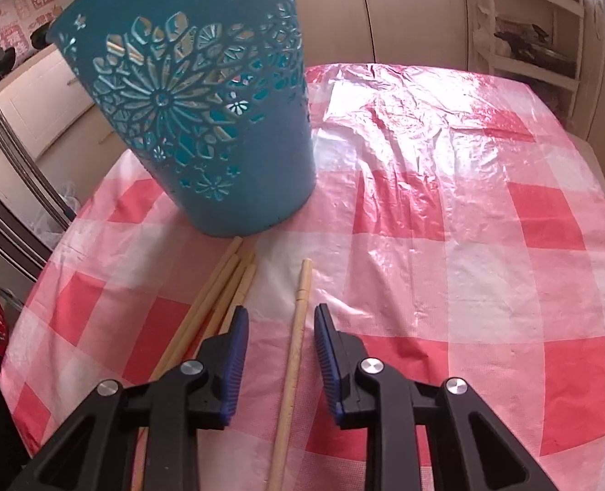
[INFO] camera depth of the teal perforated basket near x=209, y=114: 0.103 meters
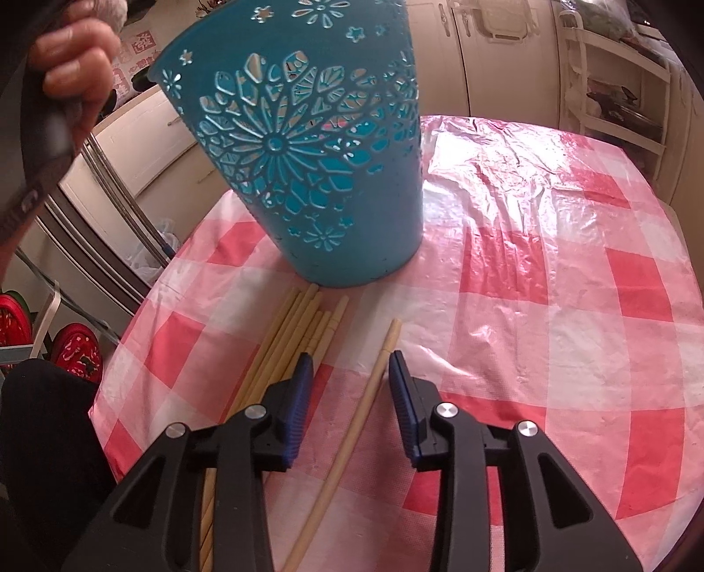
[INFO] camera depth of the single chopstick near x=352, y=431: 0.113 meters
